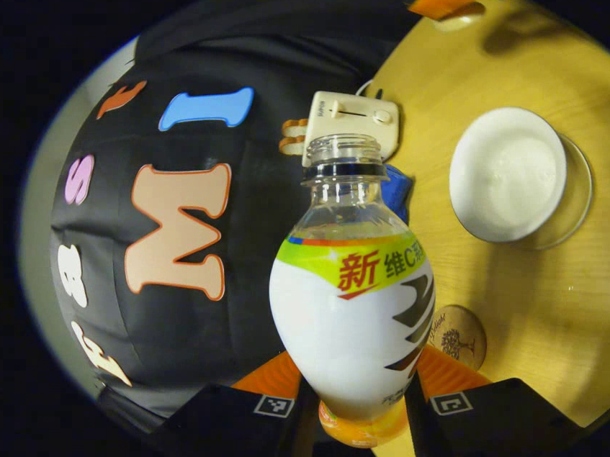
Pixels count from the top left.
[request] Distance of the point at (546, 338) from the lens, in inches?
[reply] Close to 2.8 inches.
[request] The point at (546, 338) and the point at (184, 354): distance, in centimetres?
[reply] approx 81.5 centimetres
